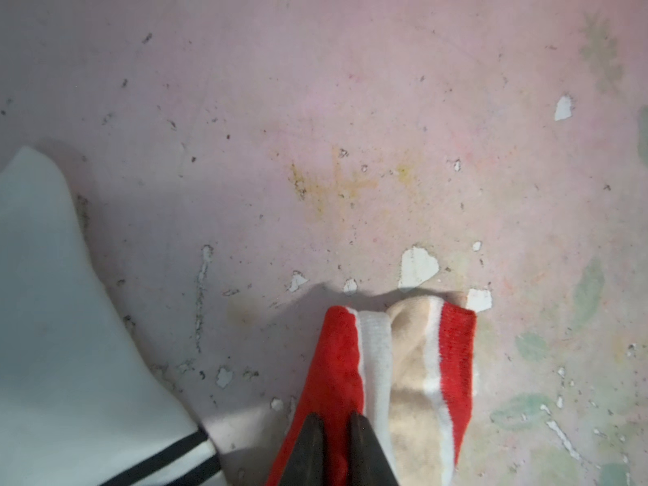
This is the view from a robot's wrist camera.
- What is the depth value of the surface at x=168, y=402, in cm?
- approx. 10.7 cm
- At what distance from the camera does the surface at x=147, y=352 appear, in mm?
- approx. 106 mm
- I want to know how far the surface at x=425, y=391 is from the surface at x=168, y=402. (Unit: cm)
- approx. 10.7 cm
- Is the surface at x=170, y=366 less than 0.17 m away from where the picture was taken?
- yes
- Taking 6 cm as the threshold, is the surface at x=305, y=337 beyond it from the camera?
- yes
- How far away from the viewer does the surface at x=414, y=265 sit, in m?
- approx. 0.118 m
